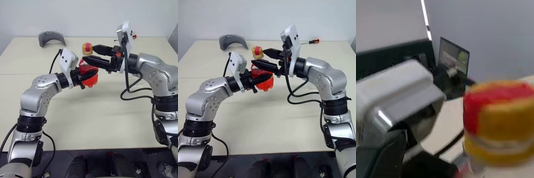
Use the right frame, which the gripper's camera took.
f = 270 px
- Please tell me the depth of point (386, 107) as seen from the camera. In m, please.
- Looks like 0.130m.
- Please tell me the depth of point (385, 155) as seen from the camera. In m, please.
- Looks like 0.080m.
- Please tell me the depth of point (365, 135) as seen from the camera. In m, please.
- Looks like 0.136m.
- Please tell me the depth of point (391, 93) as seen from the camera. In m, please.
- Looks like 0.133m.
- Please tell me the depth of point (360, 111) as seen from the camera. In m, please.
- Looks like 0.128m.
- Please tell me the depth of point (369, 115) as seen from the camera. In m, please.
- Looks like 0.128m.
